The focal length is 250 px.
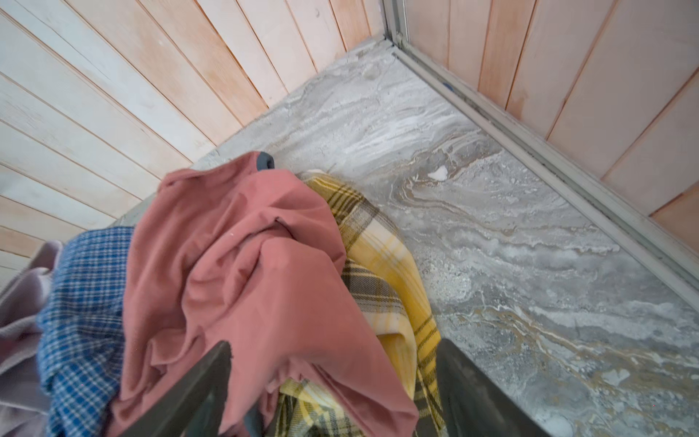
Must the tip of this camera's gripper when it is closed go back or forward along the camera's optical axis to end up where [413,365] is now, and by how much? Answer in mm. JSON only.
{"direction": "forward", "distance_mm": 93}

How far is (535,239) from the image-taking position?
22.5 centimetres

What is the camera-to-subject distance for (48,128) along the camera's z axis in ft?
1.327

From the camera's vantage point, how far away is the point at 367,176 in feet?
1.070

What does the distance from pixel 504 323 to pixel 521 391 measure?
45mm

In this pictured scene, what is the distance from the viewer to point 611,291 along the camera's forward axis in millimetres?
191

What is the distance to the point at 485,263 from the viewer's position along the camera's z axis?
23.2cm

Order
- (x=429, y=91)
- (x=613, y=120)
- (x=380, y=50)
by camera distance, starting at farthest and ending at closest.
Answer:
(x=380, y=50)
(x=429, y=91)
(x=613, y=120)

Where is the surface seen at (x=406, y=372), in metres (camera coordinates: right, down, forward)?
(0.056, 0.112, 0.184)

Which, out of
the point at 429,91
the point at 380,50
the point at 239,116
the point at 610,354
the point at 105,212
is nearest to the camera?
the point at 610,354

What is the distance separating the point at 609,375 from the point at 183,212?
383 mm

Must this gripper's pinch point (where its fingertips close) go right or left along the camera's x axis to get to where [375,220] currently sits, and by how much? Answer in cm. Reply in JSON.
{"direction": "right", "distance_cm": 4.6}

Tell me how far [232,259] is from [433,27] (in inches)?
17.69

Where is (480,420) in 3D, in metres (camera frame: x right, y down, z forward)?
(0.042, 0.054, 0.069)

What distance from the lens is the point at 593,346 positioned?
0.182 metres

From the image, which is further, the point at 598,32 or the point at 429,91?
the point at 429,91

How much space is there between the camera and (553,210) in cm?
22.8

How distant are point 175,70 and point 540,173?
0.538m

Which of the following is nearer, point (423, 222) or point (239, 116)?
point (423, 222)

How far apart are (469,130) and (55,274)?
42.6cm

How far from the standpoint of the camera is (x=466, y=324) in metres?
0.218

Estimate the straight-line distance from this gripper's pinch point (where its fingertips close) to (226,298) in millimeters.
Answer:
128

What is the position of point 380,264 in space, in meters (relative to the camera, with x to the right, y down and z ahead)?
(0.047, 0.046, 0.239)

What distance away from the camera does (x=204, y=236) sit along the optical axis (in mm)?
246

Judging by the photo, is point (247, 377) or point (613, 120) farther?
point (613, 120)

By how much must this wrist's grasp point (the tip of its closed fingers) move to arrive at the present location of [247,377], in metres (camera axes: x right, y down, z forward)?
(-0.045, 0.032, 0.037)

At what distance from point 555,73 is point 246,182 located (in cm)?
35.9
